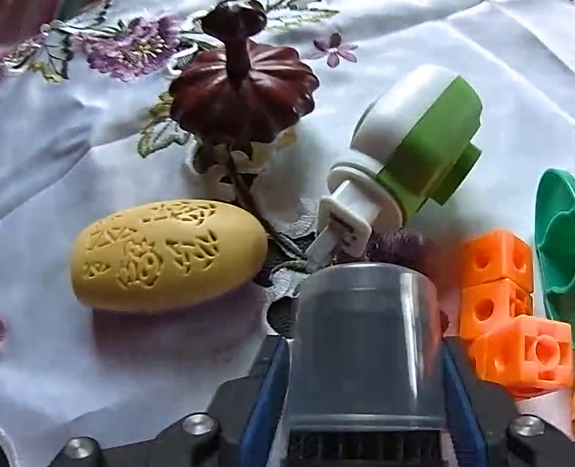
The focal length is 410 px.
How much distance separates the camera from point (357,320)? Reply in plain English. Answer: Approximately 9.8 cm.
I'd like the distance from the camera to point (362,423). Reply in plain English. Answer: 8.2 cm, roughly.
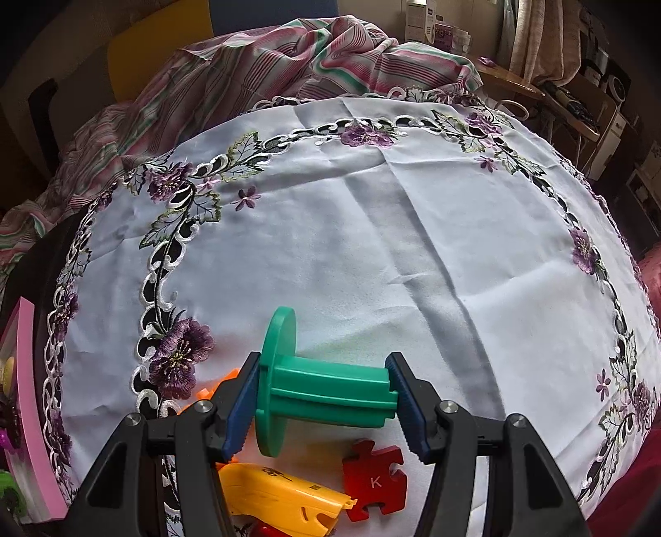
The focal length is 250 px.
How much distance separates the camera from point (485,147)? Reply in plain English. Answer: Approximately 23.8 cm.
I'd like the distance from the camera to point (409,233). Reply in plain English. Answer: 18.2 cm, roughly.
